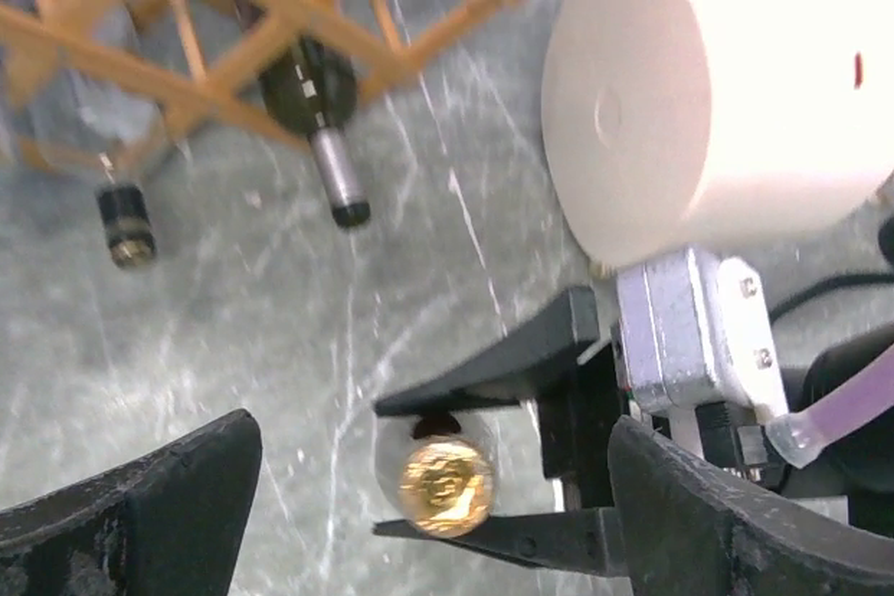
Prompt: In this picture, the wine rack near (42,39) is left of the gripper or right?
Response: Left

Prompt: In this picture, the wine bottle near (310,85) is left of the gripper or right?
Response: Left

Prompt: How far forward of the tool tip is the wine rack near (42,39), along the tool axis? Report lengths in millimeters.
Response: 274 millimeters

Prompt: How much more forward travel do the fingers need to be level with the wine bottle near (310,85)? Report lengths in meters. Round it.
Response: 0.36 meters

